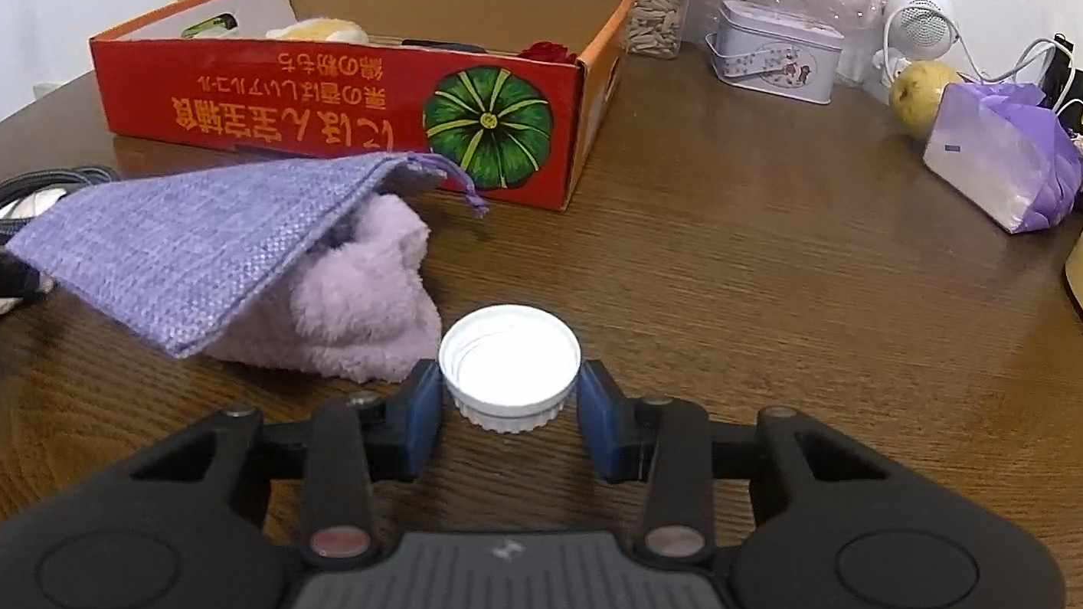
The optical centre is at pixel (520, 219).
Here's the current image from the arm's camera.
Question: With axes x right, y down, z forward, give the vector in cm that goes from the camera to the purple pouch.
Answer: [-7.6, -0.1, 13.4]

